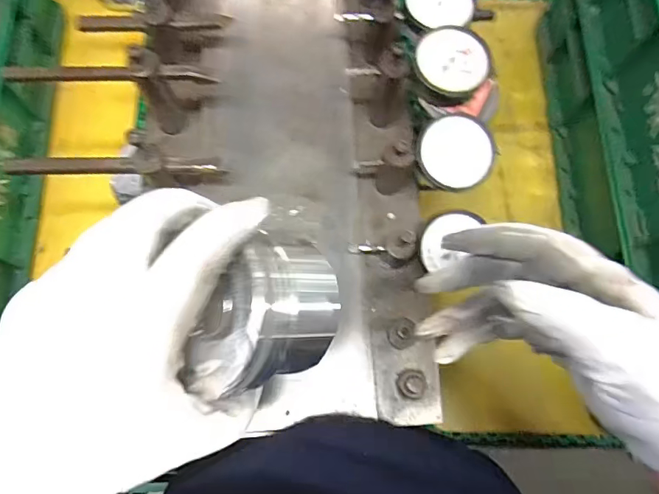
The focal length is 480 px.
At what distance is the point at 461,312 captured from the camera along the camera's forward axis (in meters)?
0.260

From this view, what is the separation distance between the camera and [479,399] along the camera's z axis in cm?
48.6

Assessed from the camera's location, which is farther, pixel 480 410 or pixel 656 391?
pixel 480 410

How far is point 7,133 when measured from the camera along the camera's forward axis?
1.548 ft

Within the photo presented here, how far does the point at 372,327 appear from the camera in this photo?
1.169 ft

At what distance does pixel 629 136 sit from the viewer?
43.6cm

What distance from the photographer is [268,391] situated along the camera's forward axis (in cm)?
33.6

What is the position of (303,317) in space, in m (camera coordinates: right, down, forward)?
(-0.012, 0.032, 0.220)

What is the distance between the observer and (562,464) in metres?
0.452

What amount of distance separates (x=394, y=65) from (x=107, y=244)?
0.768ft

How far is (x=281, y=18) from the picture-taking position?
0.421 metres

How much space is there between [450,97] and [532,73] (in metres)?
0.321

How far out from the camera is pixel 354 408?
33.3cm

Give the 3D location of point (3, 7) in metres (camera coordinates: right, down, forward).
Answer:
(-0.312, -0.230, 0.460)

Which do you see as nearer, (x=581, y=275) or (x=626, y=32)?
(x=581, y=275)

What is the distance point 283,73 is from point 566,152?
0.340 m

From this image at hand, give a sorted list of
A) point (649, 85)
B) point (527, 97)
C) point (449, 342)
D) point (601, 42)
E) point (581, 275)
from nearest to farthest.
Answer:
point (581, 275), point (449, 342), point (649, 85), point (601, 42), point (527, 97)

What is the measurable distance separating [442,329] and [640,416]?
9.4 centimetres

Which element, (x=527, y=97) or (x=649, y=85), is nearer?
(x=649, y=85)

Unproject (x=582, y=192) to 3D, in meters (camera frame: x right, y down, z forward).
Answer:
(0.272, -0.058, 0.517)

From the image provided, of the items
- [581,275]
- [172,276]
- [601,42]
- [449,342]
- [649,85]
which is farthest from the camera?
[601,42]

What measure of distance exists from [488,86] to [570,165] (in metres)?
0.132

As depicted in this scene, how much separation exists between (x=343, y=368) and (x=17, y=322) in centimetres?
20.7
